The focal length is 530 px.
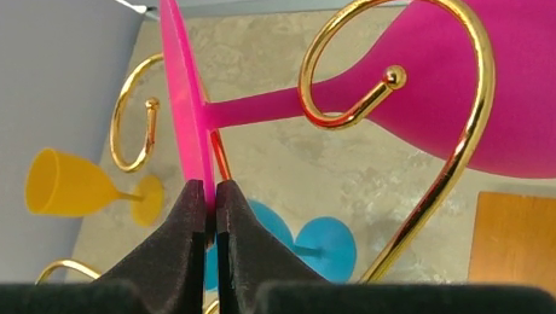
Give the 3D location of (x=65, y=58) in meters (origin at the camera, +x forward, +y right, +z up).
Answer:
(0.824, -0.349, 0.162)

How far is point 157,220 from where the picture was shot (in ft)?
2.354

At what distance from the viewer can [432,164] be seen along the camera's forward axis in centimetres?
49.0

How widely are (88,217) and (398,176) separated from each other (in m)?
0.542

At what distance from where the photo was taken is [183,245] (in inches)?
3.69

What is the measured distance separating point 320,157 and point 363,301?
1.755ft

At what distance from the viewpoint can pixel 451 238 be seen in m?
0.464

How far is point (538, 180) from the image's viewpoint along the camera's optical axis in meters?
0.428

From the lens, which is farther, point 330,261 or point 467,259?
point 330,261

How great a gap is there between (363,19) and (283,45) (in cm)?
11.0

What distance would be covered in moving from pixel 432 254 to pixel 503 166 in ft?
1.069

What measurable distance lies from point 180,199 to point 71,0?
0.808m

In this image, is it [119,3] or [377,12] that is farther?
[119,3]

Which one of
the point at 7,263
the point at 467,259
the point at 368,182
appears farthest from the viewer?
the point at 7,263

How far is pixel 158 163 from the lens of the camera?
2.454ft

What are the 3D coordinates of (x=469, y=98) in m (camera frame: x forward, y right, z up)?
(0.149, 0.052, 0.016)

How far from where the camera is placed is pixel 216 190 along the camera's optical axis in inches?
5.29

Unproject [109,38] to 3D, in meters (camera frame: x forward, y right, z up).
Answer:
(0.876, -0.292, 0.206)

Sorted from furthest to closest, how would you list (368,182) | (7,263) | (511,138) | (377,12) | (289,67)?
(7,263), (289,67), (377,12), (368,182), (511,138)

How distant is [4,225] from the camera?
789 mm

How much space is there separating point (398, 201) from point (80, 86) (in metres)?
0.585

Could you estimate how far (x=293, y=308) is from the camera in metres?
0.034

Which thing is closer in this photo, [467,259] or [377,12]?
[467,259]
